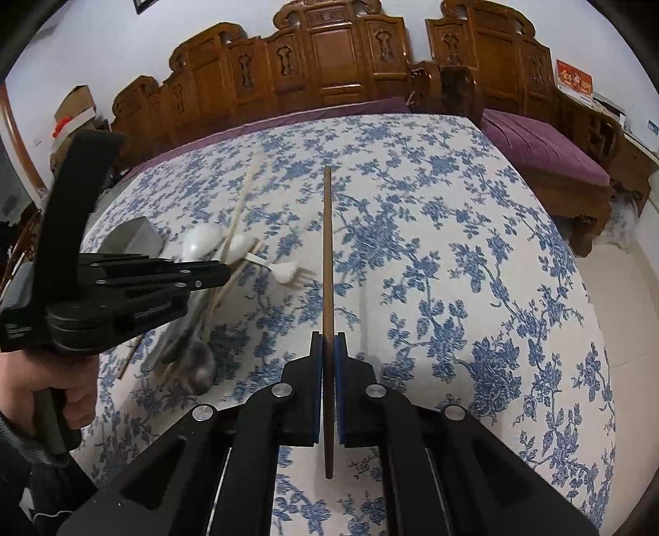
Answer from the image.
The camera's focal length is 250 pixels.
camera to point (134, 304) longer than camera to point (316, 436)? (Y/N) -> Y.
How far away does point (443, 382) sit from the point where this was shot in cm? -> 16.2 cm.
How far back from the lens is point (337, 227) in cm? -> 28.3 cm.
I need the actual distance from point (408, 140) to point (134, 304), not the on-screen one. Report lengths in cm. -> 47.4 cm.
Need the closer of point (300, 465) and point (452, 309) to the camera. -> Point (300, 465).
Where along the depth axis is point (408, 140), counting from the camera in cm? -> 40.4 cm.
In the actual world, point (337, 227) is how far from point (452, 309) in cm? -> 15.3 cm.
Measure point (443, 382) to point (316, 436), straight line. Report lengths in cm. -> 13.3 cm.
